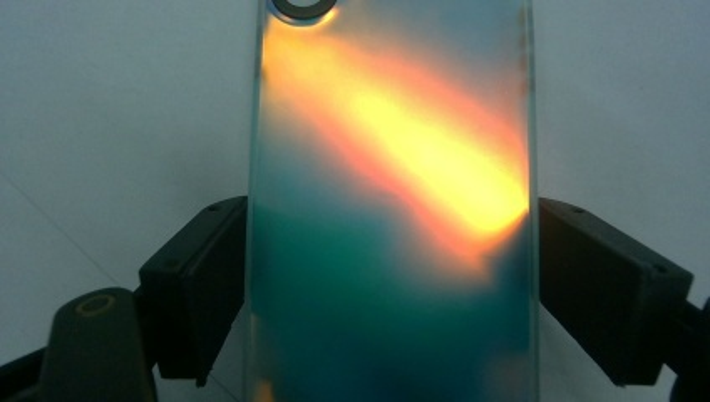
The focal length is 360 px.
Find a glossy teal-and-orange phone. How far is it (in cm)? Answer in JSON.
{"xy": [389, 208], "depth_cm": 8.6}
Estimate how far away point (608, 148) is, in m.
0.101
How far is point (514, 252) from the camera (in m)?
0.083
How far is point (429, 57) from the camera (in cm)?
8.7
